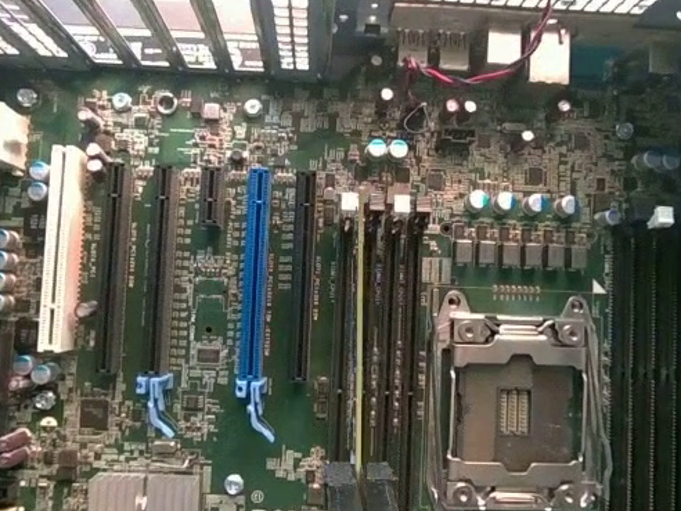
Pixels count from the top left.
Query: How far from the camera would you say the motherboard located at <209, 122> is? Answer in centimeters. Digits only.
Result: 24.5
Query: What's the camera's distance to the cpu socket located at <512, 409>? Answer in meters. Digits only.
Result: 0.239
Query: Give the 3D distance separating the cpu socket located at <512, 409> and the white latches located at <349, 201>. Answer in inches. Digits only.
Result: 4.6
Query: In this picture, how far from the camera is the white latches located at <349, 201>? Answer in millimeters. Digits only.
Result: 225
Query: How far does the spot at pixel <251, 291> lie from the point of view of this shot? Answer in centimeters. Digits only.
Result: 23.0
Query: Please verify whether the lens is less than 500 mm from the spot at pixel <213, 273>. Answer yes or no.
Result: Yes.
